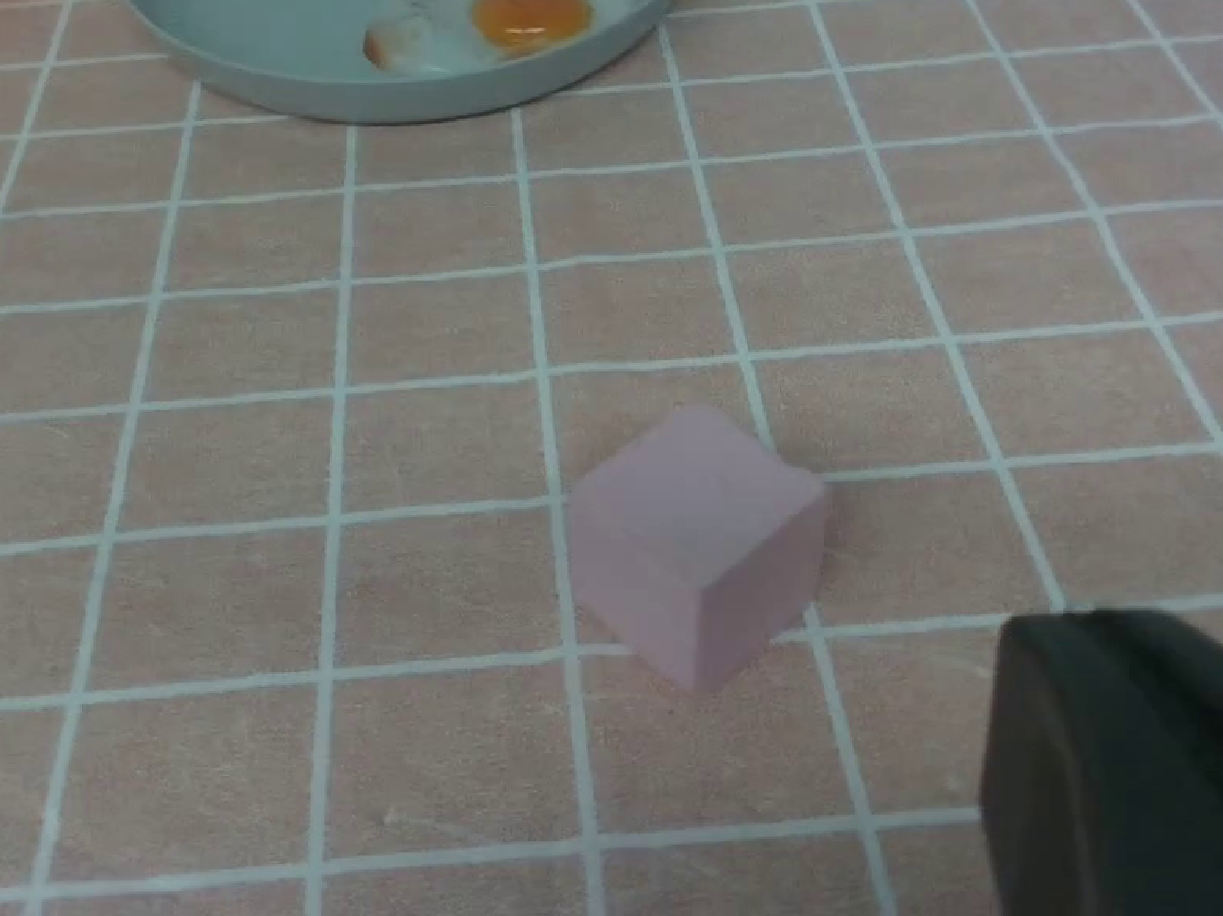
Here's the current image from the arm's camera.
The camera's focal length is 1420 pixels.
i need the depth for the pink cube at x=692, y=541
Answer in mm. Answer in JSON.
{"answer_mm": 250}
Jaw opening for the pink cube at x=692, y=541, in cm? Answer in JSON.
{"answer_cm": 4.9}
